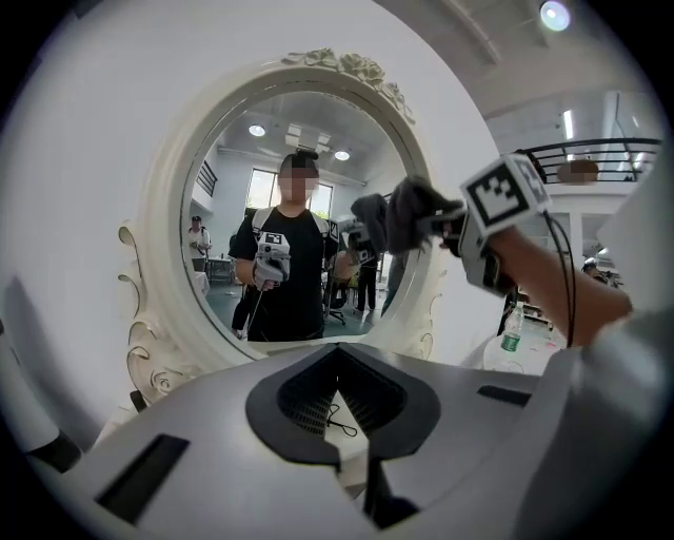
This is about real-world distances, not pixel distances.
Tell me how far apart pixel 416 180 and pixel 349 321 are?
10.869ft

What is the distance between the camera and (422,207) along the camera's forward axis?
0.735 feet

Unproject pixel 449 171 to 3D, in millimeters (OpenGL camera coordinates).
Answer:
(294, 257, -331)

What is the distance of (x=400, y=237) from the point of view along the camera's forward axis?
0.269 m

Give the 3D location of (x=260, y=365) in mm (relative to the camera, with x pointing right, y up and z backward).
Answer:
(-41, -52, -73)

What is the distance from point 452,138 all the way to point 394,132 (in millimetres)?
216

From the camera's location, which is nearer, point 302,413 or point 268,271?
point 302,413

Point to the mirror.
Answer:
(304, 157)

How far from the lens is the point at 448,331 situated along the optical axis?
1.416 ft

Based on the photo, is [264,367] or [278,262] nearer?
[264,367]

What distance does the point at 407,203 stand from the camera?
0.230 metres

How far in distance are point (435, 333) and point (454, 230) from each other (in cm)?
33.5

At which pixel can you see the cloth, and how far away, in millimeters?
(404, 217), 245 millimeters

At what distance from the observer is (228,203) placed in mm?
4451

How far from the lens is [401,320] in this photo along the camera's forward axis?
1.093ft

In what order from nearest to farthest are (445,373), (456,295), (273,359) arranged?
(445,373) < (273,359) < (456,295)

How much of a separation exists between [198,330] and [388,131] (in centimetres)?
53.1

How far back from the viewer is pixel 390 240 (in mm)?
281

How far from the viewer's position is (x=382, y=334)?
0.334 metres
